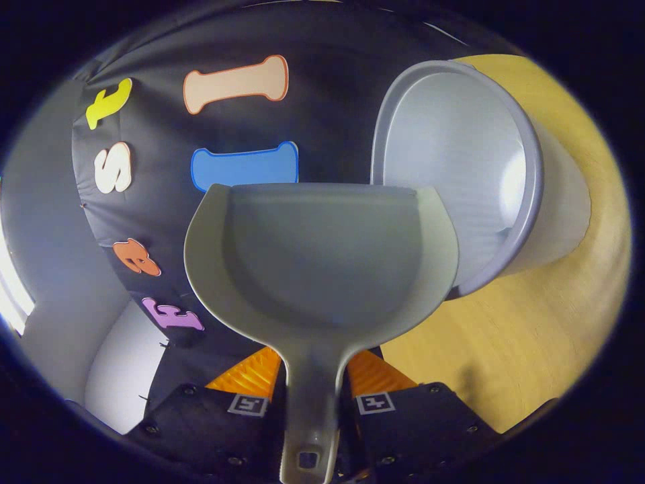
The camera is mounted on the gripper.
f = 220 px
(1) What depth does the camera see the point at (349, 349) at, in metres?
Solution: about 0.108 metres
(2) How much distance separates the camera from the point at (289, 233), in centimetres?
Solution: about 17.5 centimetres
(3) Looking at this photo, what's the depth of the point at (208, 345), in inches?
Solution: about 38.0 inches
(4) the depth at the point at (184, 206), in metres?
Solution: about 0.589 metres
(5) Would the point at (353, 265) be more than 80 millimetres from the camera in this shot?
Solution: yes
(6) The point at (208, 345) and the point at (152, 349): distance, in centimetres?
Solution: about 48.4 centimetres
